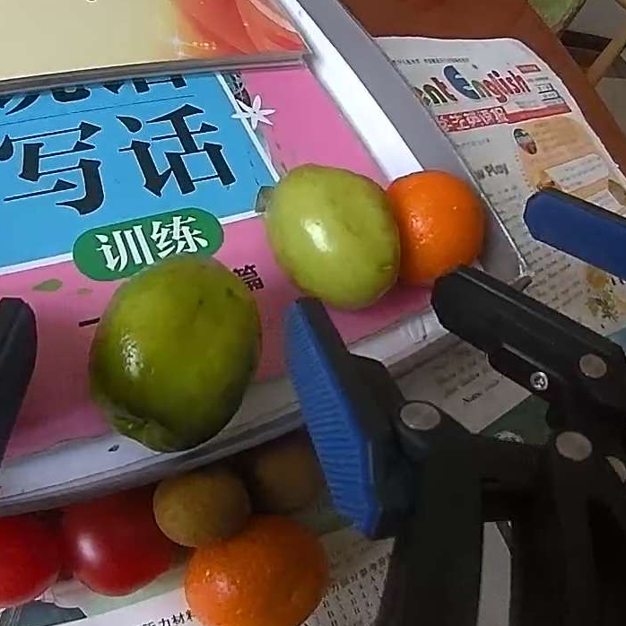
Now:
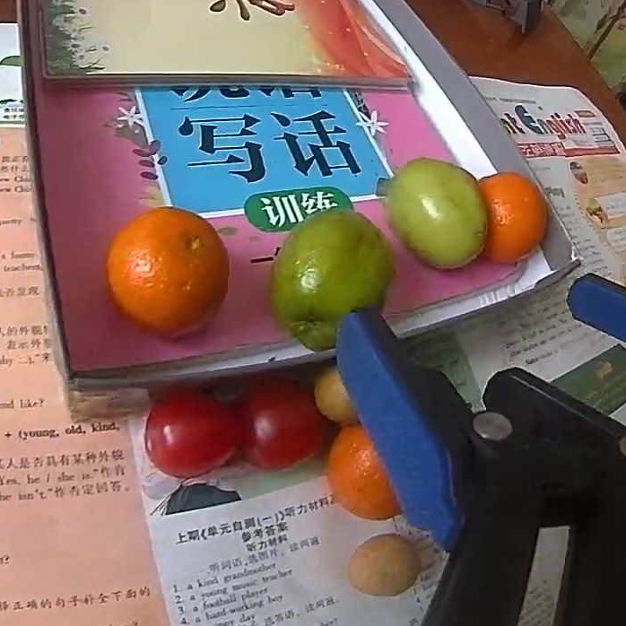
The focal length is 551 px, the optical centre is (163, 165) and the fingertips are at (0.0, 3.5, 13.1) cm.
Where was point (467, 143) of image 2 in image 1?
[379, 126]
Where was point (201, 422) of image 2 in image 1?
[11, 548]
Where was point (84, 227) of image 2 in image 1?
out of view
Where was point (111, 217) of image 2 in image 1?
out of view
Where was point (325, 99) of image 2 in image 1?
[190, 89]
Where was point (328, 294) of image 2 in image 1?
[158, 382]
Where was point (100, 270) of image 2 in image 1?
out of view
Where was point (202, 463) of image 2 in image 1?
[19, 591]
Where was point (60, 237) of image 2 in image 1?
out of view
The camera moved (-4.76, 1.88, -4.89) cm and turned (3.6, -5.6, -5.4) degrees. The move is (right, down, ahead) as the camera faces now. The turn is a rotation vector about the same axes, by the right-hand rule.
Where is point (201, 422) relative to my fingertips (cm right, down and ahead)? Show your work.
Same point in image 1: (11, 548)
Lens distortion: too large to triangulate
Depth: about 14.8 cm
Right of the camera: about 1.1 cm
Down from the camera: about 7.5 cm
From the fingertips = (right, down, depth) - fingertips = (1.1, 7.5, 14.8) - (0.0, 3.5, 13.1) = (1.1, 4.0, 1.7) cm
Is that point where the fingertips would close? no
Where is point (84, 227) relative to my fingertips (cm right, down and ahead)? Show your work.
Same point in image 1: out of view, so can't triangulate
Depth: about 20.3 cm
Right of the camera = (x - centre x) * depth / focal length = (84 - 163) * 20.3 / 551 = -2.9 cm
Down from the camera = (y - centre y) * depth / focal length = (227 - 165) * 20.3 / 551 = 2.3 cm
From the fingertips = (right, down, depth) - fingertips = (-2.9, 2.3, 20.3) - (0.0, 3.5, 13.1) = (-2.9, -1.2, 7.2) cm
Is that point where the fingertips would close? no
